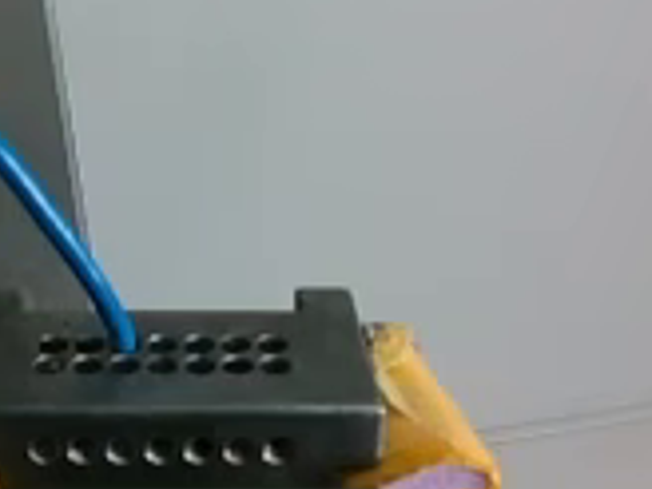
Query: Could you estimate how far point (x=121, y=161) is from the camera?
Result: around 104.5 centimeters
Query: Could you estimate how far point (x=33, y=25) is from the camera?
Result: around 37.5 centimeters
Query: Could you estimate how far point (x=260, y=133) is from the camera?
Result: around 109.4 centimeters
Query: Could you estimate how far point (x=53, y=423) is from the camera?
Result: around 10.9 centimeters
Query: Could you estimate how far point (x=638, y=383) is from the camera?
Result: around 145.2 centimeters
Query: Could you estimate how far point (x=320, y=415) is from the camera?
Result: around 11.3 centimeters
